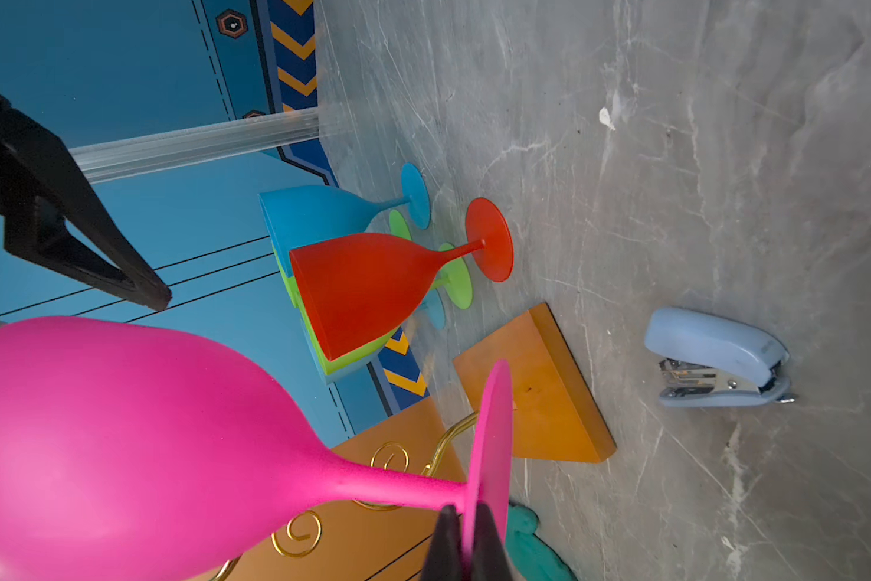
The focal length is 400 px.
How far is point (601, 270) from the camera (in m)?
0.259
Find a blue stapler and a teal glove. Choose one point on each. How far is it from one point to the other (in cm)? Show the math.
Blue stapler: at (721, 361), depth ≈ 18.1 cm
Teal glove: at (540, 565), depth ≈ 48.2 cm
Difference across the image ≈ 27.7 cm
Depth difference = 48.2 − 18.1 = 30.1 cm
Distance = √(difference across the image² + depth difference²) = √(27.7² + 30.1²) = 40.9 cm
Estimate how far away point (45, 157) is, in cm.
16.6
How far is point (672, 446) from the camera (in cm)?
25.6
